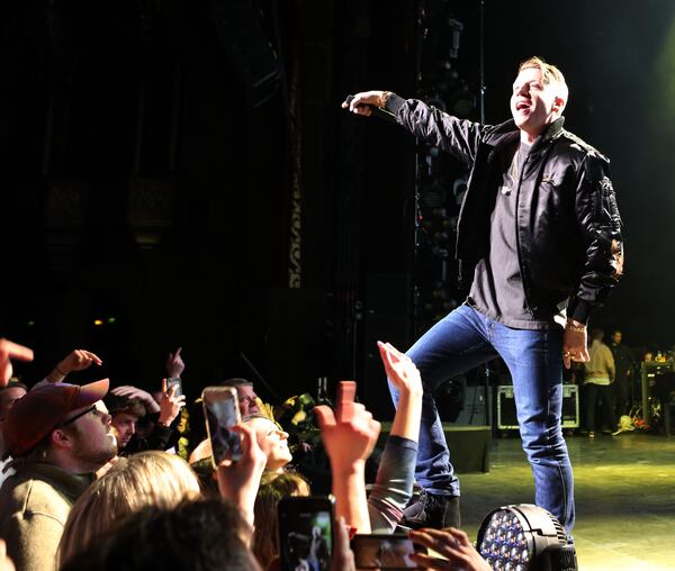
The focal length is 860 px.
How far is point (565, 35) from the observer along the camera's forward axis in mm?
14883

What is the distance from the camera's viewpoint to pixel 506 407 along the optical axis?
12.1 metres

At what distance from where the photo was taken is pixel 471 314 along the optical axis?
3.38 meters

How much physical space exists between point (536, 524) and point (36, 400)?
164 cm

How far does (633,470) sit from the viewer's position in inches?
309

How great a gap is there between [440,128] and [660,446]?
327 inches

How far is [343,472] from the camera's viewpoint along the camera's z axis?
181cm

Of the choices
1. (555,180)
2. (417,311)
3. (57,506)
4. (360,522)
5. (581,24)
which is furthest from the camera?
(581,24)

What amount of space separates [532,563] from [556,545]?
100 mm

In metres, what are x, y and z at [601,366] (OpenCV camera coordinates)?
(3.92, 1.21, 12.72)

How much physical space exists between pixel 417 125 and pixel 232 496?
2.14m

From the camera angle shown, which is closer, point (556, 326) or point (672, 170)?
point (556, 326)

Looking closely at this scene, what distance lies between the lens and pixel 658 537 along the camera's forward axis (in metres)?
4.48

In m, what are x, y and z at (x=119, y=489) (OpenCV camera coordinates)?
(-0.49, 0.46, 1.91)

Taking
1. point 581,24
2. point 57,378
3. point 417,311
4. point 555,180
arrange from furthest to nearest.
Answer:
point 581,24
point 417,311
point 57,378
point 555,180

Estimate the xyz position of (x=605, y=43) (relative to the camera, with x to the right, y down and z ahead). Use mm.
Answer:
(4683, -4231, 14953)

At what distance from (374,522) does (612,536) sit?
2.96 meters

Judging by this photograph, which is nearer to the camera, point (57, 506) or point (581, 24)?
point (57, 506)

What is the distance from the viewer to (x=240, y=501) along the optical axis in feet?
5.41

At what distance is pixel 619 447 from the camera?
33.9ft

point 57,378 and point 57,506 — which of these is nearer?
point 57,506

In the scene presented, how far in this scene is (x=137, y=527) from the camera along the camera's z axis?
0.91 meters

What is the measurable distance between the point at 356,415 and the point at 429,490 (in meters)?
1.75
